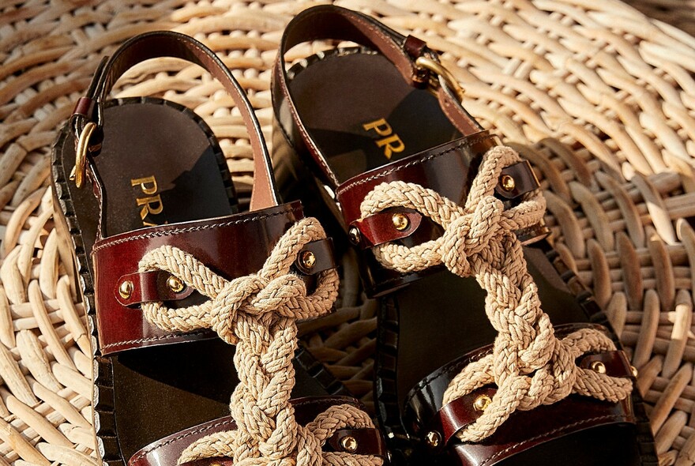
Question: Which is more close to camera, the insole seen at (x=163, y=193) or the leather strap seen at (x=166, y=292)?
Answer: The leather strap.

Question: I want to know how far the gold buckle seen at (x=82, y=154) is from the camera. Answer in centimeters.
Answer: 42.5 cm.

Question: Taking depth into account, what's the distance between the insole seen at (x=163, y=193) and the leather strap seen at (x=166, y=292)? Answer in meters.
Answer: 0.093 m.

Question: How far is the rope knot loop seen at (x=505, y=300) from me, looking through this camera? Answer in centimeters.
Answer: 39.2 cm.

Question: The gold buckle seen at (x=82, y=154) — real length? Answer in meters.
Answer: 0.025 m.

